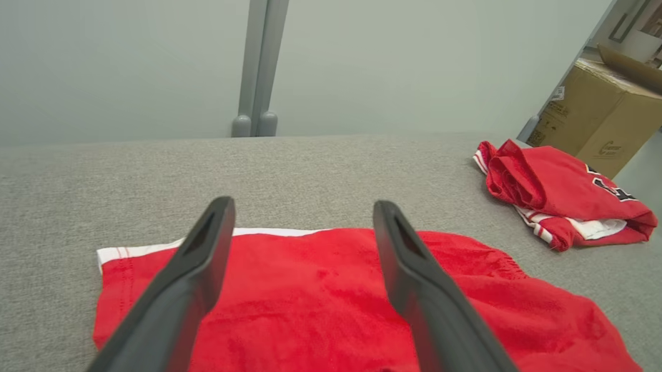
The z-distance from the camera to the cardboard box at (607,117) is 97.6 centimeters.
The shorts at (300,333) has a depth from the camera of 18.2 centimeters.
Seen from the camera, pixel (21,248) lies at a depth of 19.4 centimeters.
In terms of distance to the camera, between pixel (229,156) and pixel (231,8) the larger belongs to pixel (231,8).
